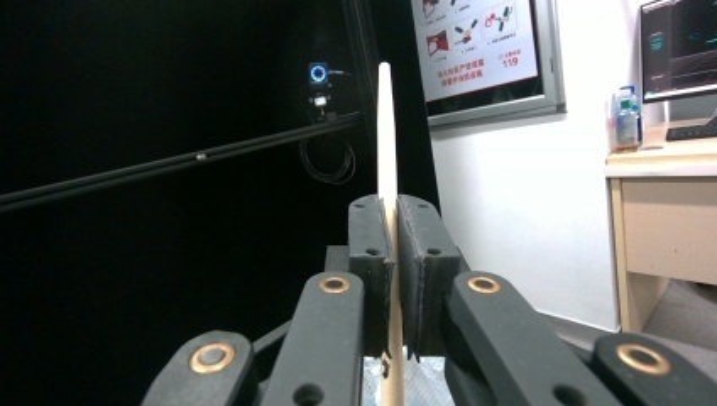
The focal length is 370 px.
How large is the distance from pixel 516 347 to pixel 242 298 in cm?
131.9

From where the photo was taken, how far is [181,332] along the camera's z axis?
114.6cm

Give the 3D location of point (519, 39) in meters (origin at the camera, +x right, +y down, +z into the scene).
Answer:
(0.554, -0.556, 1.246)

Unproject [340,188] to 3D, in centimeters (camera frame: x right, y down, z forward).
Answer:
(-6.9, -5.8, 151.1)

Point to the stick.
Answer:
(386, 127)

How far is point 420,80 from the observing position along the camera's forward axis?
1.44m

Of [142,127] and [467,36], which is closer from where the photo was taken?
[142,127]

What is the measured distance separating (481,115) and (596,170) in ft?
1.46

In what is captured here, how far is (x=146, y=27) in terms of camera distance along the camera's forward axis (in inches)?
41.67

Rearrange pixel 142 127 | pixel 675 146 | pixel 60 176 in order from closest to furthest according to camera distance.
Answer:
pixel 60 176 → pixel 142 127 → pixel 675 146

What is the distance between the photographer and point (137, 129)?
105.0 cm

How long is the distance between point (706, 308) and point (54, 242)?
223.7 centimetres

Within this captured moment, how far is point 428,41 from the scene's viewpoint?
149.2cm

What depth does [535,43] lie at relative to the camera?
4.001ft

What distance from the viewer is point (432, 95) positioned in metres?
1.57

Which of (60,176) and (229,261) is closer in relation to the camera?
(60,176)

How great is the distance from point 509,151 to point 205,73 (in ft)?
3.68

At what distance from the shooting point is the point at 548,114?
1.27 metres
